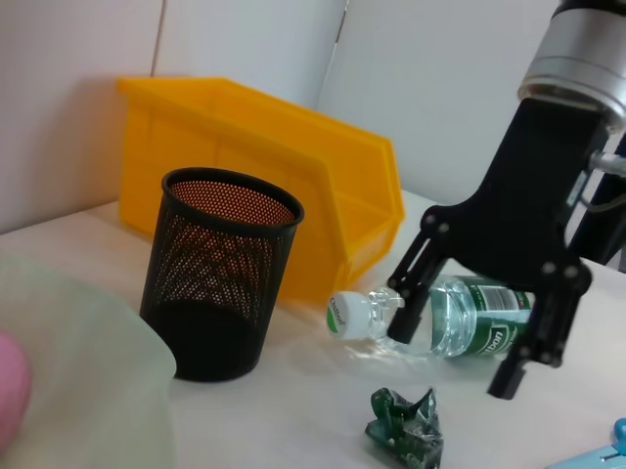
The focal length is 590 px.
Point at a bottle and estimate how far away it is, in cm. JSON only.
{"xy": [472, 317], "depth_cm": 41.3}
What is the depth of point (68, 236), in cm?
45.8
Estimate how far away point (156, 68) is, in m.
0.524
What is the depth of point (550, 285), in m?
0.270
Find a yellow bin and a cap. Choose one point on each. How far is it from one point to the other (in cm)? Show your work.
Yellow bin: at (213, 122), depth ≈ 42.3 cm
Cap: at (348, 315), depth ≈ 38.1 cm
Offset across the image ≈ 16.1 cm
Depth offset = 42.3 - 38.1 = 4.2 cm
Straight-line distance = sqrt(offset across the image^2 + depth offset^2) = sqrt(16.1^2 + 4.2^2) = 16.6 cm
